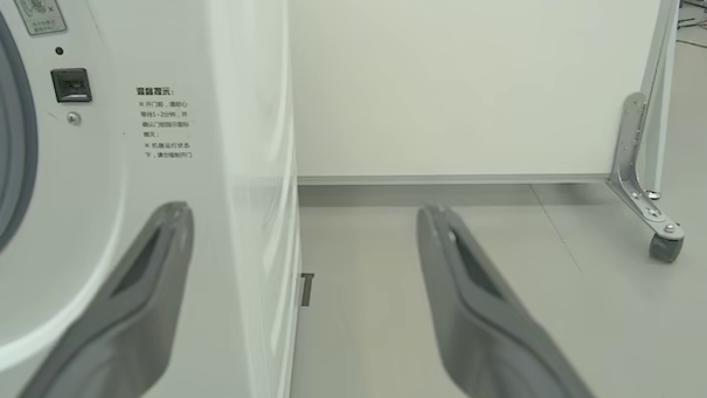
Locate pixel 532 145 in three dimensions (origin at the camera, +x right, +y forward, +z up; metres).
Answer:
(0.302, 1.032, 0.093)

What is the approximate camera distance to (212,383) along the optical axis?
16.80 inches

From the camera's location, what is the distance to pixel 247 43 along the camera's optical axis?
1.277 feet

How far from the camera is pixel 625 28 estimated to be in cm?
94.8

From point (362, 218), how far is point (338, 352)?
348 mm

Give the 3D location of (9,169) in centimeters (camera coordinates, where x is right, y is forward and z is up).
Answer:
(-22.2, 34.8, 1.9)

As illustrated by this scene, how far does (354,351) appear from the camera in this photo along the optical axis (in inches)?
30.86

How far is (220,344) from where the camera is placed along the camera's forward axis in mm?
408

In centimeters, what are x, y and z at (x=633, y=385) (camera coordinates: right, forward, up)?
(33.4, 75.1, -22.3)

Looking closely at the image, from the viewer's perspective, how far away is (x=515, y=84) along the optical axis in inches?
38.52

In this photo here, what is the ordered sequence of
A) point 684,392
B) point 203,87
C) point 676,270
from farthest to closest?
point 676,270 → point 684,392 → point 203,87

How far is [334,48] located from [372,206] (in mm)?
330

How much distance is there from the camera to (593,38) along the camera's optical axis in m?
0.95

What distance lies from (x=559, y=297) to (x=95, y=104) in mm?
746

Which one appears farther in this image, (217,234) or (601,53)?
(601,53)

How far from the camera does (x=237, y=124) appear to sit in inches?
14.38

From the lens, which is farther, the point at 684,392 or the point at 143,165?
the point at 684,392

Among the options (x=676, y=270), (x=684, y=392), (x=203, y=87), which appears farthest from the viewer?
(x=676, y=270)

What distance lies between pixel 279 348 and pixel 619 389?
0.42 m

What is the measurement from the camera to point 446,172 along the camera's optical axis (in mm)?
1046

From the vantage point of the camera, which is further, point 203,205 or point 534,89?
point 534,89

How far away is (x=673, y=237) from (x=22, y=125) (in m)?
0.94

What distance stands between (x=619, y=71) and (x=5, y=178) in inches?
36.64
